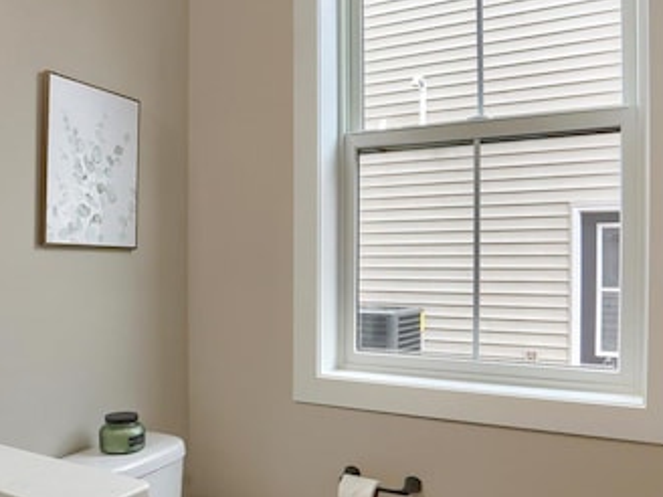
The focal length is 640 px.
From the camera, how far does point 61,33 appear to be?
165cm

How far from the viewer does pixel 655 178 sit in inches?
62.7

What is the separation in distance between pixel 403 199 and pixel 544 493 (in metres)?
0.89

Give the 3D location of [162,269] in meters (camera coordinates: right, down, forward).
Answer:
(-0.55, 0.07, 2.01)

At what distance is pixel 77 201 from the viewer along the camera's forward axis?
5.52ft

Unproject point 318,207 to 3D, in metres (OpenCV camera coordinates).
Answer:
(-0.05, -0.12, 1.93)

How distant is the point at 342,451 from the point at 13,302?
1.02 metres

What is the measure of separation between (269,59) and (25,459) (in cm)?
135

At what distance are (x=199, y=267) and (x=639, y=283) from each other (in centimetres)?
127

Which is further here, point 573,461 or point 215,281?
point 215,281

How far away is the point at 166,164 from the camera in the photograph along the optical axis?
2.03m

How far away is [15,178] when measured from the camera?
1.52 m

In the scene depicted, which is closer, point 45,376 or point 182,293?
point 45,376

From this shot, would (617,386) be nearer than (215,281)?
Yes

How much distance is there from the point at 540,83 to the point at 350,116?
56cm

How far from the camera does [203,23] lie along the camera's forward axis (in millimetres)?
2114

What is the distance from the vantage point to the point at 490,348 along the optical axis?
1893mm

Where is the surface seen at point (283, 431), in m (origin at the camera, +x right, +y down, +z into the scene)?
(-0.15, 0.56, 1.97)

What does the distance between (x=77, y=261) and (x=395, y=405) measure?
0.97 metres

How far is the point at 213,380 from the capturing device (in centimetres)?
208

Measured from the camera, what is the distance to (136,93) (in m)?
1.91
